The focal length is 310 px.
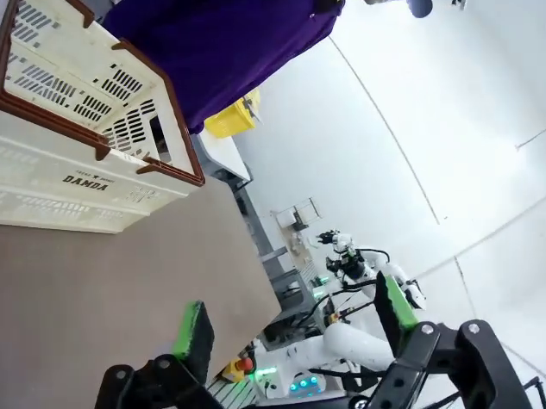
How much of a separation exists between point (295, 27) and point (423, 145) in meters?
3.992

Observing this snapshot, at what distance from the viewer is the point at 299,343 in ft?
3.415

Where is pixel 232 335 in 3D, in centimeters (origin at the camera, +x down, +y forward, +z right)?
(34.3, 76.8, -10.7)

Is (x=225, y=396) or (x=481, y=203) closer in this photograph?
(x=225, y=396)

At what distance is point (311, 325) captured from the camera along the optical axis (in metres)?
2.689

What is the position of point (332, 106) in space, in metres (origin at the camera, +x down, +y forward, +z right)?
(-1.487, 4.523, 0.897)

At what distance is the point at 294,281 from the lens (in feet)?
9.524

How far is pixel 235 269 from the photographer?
1002 millimetres

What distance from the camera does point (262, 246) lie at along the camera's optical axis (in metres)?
4.421

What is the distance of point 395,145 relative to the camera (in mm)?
4251

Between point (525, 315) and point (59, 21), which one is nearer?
point (59, 21)

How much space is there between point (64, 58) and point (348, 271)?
3.694 ft

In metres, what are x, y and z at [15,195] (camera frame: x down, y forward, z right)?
(-0.012, 0.272, -0.294)

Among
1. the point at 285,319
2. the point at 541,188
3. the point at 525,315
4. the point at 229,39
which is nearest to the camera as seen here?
the point at 229,39

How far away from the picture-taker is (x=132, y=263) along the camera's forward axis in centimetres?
54.4

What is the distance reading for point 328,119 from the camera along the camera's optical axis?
453.2 centimetres

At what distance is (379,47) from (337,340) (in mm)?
4702

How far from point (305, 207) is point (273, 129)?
1.930 m

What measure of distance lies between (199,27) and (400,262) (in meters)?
4.213

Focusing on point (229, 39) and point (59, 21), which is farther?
point (229, 39)

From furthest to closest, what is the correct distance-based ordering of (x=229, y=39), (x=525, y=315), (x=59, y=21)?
(x=525, y=315) > (x=229, y=39) > (x=59, y=21)

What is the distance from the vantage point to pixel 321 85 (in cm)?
457.4

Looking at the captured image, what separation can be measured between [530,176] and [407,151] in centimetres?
210.3
